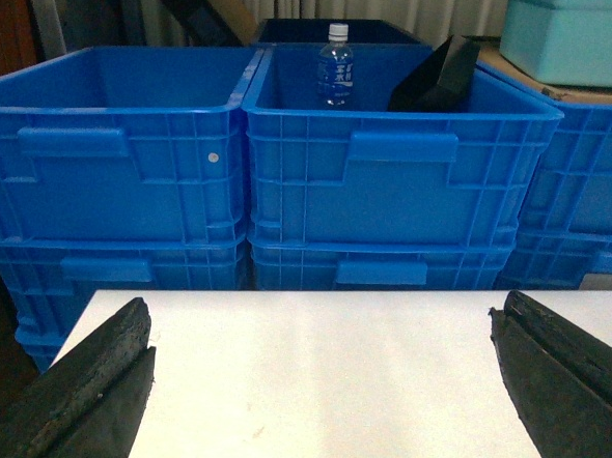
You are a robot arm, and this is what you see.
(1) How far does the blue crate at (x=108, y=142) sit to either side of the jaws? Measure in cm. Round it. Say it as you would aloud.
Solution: left eighteen centimetres
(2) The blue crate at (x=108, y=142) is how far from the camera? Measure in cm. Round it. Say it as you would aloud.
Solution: forty centimetres
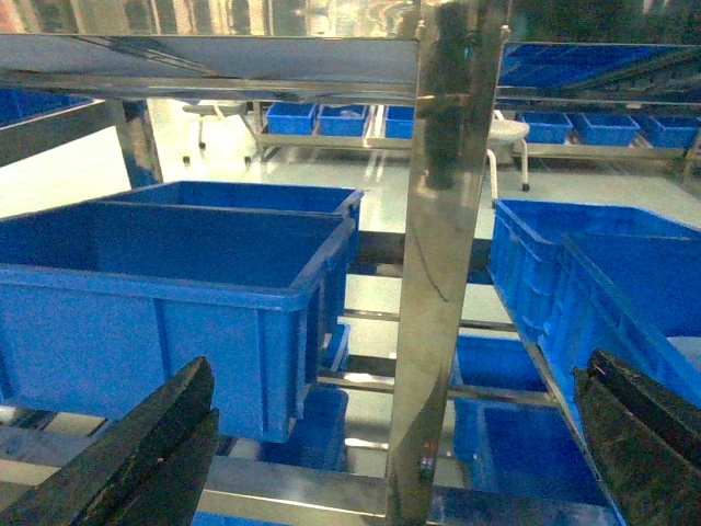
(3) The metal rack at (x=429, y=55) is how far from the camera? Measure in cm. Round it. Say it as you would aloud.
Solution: twenty-one centimetres
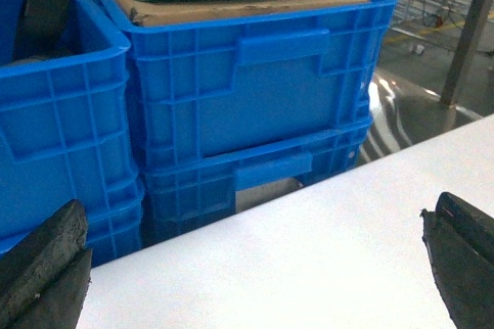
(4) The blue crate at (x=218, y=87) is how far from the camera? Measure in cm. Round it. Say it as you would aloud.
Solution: forty-three centimetres
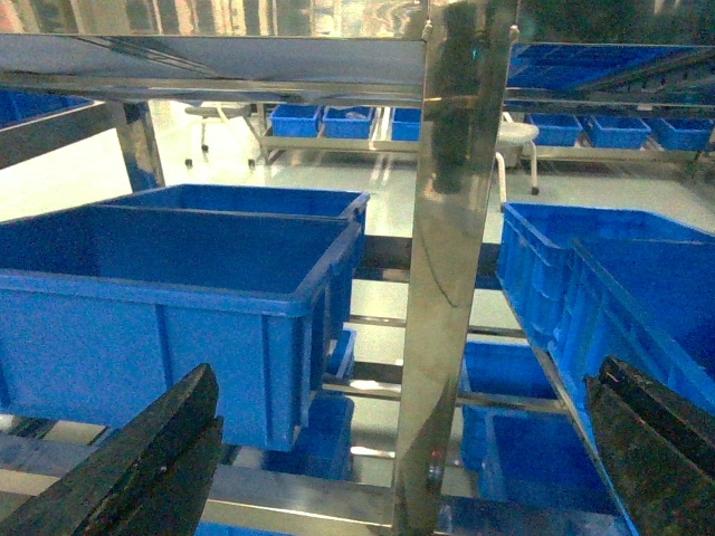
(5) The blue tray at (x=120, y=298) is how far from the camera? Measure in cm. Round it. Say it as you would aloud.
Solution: forty centimetres
